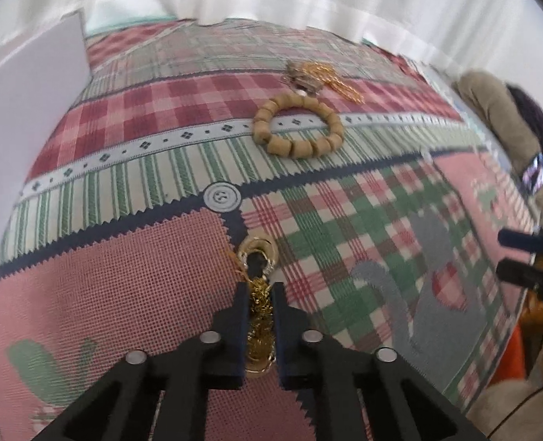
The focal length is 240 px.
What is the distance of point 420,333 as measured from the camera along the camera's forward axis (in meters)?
0.132

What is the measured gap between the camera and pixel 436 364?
119mm

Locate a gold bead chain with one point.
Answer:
(333, 76)

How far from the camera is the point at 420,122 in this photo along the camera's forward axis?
0.945ft

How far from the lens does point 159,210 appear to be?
0.136 m

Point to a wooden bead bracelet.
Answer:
[297, 125]

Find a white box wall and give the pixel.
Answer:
(6,133)

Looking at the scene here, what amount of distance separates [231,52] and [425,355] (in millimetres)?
387

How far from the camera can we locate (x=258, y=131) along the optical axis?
0.177 meters

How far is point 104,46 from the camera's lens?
244 mm

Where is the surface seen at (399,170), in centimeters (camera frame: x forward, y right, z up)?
(21.0, 12.6, 4.9)

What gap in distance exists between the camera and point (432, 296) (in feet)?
0.494

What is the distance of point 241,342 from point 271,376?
0.163ft

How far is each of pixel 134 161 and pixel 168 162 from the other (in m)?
0.026

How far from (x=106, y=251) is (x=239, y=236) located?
8.0 cm

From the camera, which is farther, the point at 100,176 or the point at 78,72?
the point at 78,72

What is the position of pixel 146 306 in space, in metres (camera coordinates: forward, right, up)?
(0.107, -0.064, -0.044)

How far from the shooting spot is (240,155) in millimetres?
172

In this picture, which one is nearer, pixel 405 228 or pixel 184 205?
pixel 184 205
